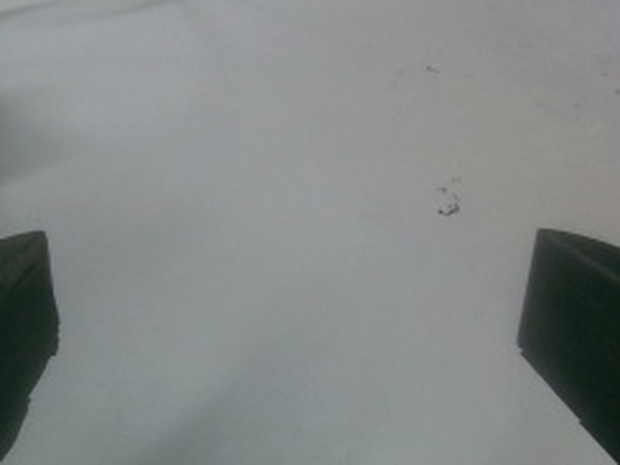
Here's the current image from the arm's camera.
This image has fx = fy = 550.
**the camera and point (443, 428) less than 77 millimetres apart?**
No.

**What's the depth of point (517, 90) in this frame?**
348 millimetres.

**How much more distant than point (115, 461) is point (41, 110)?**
93 millimetres.

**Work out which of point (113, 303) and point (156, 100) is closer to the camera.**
Point (113, 303).

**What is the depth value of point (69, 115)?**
233 millimetres.

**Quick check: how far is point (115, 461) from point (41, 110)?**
163 millimetres.

